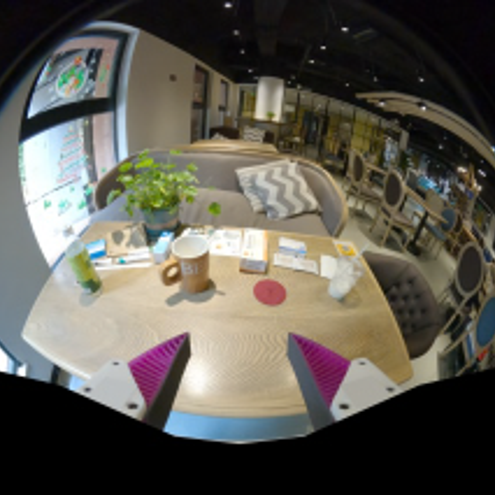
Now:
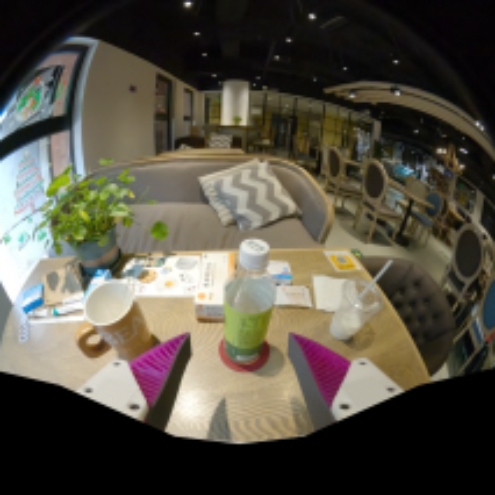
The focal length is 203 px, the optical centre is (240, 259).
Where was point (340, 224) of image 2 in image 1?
[358, 226]
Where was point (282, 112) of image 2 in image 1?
[314, 111]
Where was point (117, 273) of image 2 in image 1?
[178, 235]
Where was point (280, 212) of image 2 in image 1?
[303, 207]
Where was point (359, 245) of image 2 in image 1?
[371, 246]
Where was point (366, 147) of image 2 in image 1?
[392, 155]
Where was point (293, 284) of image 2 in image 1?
[307, 258]
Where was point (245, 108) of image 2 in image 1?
[278, 104]
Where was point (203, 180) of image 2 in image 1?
[239, 172]
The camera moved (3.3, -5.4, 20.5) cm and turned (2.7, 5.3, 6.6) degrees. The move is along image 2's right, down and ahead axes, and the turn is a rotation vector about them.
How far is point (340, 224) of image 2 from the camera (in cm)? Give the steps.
In image 1: (358, 226)
Lens distortion: too large to triangulate
Estimated depth ~ 254.0 cm
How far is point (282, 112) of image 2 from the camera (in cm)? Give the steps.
In image 1: (314, 111)
Lens distortion: too large to triangulate
Estimated depth ~ 476.9 cm
